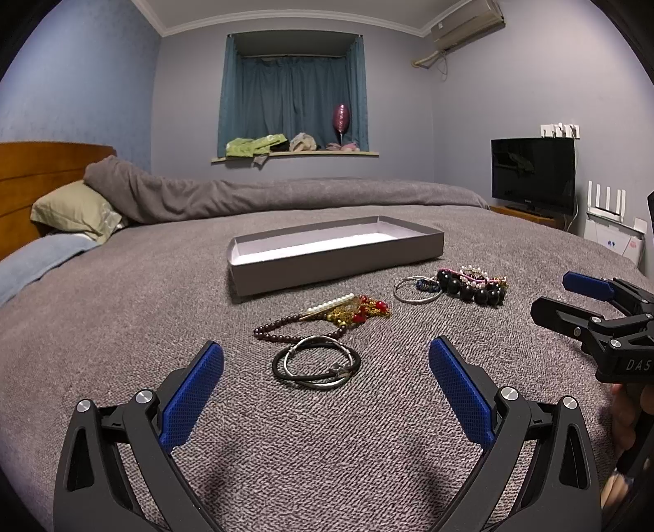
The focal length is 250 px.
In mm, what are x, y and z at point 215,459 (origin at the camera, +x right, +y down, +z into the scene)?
(-62, 107, 100)

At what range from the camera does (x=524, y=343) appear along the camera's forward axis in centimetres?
16.0

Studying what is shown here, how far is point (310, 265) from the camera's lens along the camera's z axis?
10.98 inches

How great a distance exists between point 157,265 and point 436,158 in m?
2.739

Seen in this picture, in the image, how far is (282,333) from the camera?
0.206 metres

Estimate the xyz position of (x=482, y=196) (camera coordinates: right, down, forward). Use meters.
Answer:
(1.309, -0.591, 1.791)

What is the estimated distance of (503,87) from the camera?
1.215 m

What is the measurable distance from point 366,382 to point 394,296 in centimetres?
11.0

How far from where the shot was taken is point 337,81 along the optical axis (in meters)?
2.467

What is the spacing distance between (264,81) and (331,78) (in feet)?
2.669

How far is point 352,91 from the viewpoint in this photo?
2.313 meters

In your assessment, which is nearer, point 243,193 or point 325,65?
point 243,193

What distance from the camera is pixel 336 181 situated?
986 millimetres

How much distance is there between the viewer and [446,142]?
214.4cm

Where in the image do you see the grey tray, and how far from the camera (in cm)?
[339, 266], 29.2 cm

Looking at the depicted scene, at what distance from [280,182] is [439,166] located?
2.058m

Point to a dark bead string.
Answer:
[285,330]

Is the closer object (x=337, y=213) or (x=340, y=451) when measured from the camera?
(x=340, y=451)

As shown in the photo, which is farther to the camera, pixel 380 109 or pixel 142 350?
pixel 380 109
